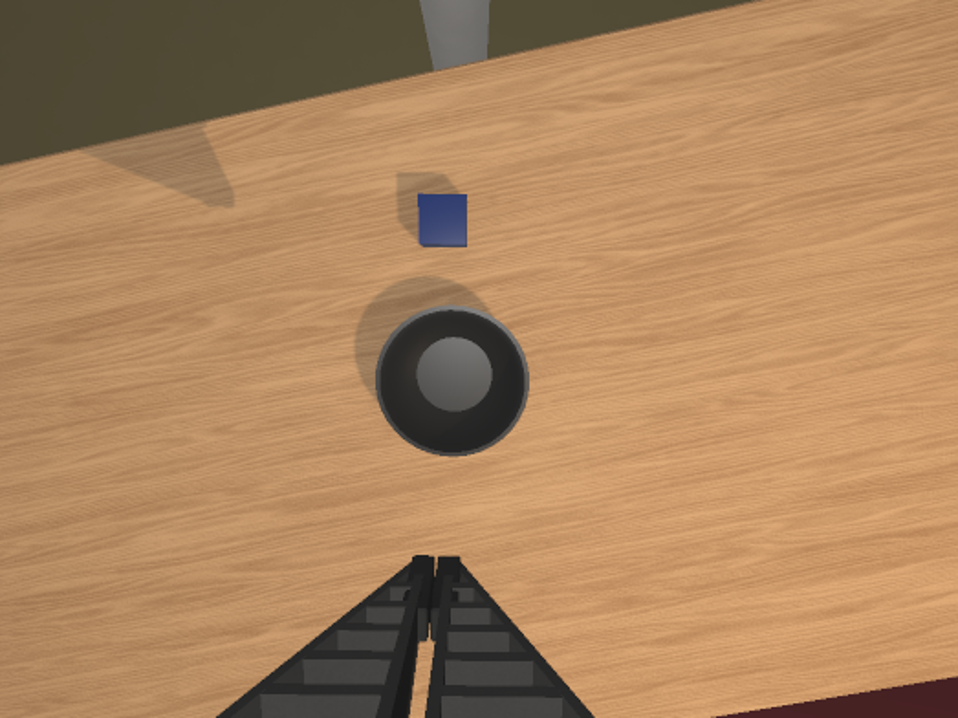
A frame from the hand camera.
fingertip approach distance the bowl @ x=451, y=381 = 226 mm
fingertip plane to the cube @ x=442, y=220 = 200 mm
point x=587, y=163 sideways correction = 86 mm to the right
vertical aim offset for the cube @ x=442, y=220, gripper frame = 118 mm up
